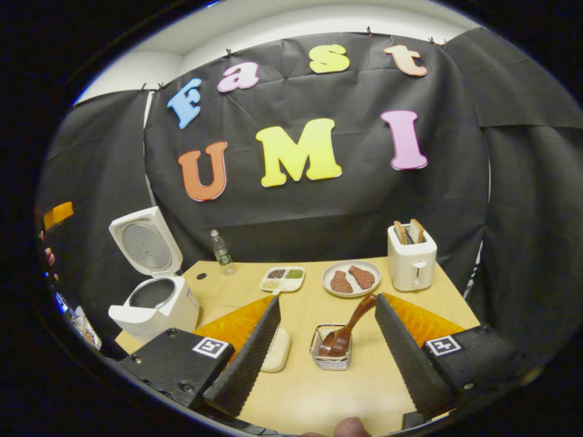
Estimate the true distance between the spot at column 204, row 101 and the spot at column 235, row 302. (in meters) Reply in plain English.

A string stretched from the spot at column 204, row 101 to the spot at column 235, row 302 would measure 1.131 m.

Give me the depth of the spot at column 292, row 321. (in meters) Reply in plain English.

In this image, the depth of the spot at column 292, row 321 is roughly 0.473 m.

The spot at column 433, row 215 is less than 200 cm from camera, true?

yes

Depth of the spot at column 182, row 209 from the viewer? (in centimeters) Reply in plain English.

The distance between the lens and the spot at column 182, row 209 is 98.5 cm.

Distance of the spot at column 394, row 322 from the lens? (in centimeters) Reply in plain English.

In camera coordinates, the spot at column 394, row 322 has a depth of 8.8 cm.

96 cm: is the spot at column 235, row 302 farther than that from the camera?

no

